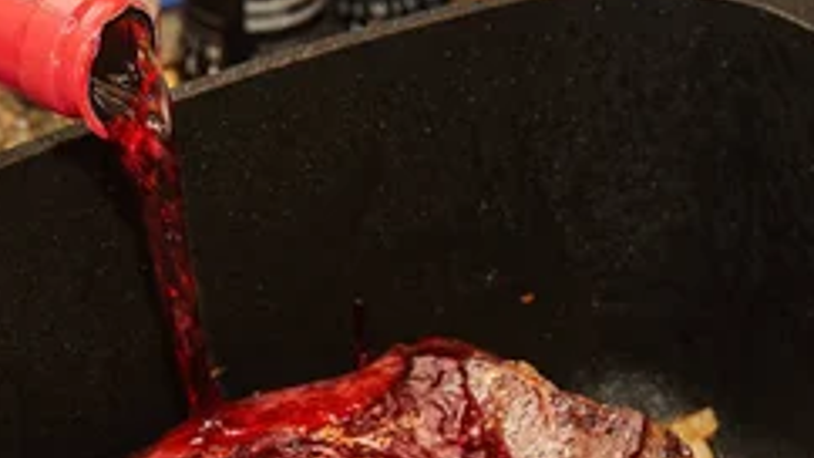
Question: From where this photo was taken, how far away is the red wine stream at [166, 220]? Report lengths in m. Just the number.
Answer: 1.135

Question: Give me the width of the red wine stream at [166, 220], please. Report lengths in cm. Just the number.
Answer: 0.9

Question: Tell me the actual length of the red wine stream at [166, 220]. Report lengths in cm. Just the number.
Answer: 9.4

